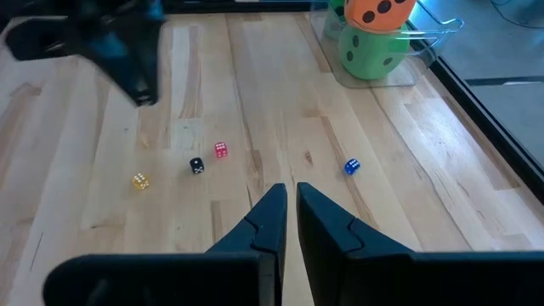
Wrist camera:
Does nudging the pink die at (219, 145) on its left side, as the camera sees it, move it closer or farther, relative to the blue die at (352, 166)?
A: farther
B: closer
B
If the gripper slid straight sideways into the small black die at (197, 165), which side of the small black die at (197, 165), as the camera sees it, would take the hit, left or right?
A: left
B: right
B
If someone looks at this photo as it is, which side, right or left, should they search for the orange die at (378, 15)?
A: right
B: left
A
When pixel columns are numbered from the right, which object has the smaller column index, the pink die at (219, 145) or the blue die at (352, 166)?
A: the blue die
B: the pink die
A
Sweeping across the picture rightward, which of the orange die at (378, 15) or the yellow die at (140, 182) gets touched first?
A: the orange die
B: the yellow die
B
